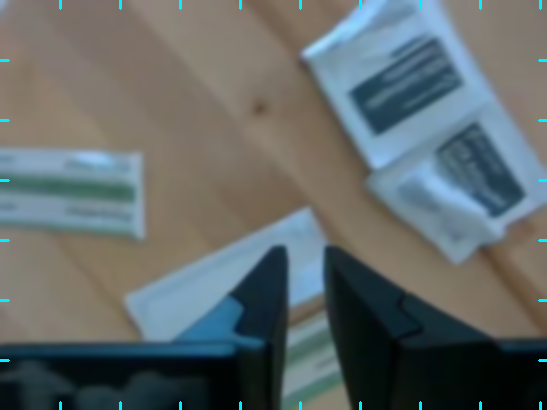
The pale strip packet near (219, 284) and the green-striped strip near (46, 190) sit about 82 mm from each other.
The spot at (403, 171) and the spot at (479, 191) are 30 mm apart.
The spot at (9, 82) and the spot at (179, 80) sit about 70 mm from each other.
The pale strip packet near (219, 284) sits 156 mm from the camera.
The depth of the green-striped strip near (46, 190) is 155 mm.
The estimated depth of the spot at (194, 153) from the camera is 149 mm.
